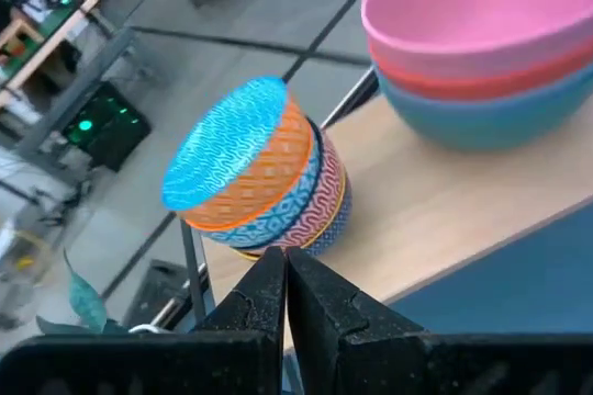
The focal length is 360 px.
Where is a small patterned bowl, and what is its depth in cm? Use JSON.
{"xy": [243, 180], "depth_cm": 21.3}
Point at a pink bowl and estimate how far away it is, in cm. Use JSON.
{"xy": [416, 34], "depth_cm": 27.7}
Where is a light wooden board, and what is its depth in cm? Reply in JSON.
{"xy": [446, 202], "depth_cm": 27.0}
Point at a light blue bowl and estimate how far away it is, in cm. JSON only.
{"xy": [496, 124], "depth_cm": 23.0}
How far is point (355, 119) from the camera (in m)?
0.358
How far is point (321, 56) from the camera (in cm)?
192.6
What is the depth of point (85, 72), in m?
2.134
